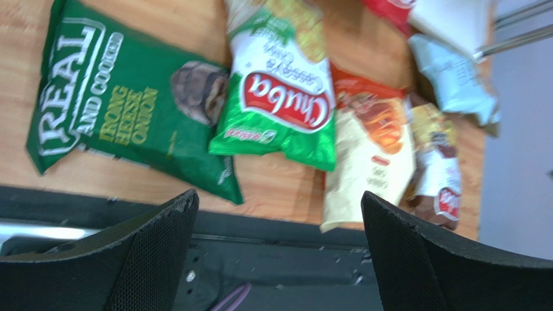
Question: State the lateral offset of the dark green bag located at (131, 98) with respect to the gripper tips.
A: 0.15 m to the right B: 0.15 m to the left
Answer: B

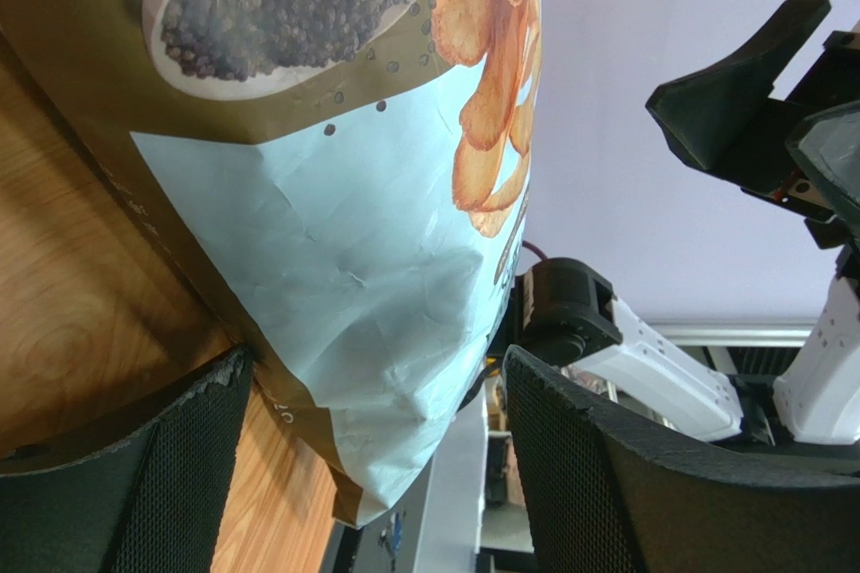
Question: State the lateral offset of the bag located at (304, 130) with respect to the gripper tips. No need to be exact.
Answer: 0.01 m to the left

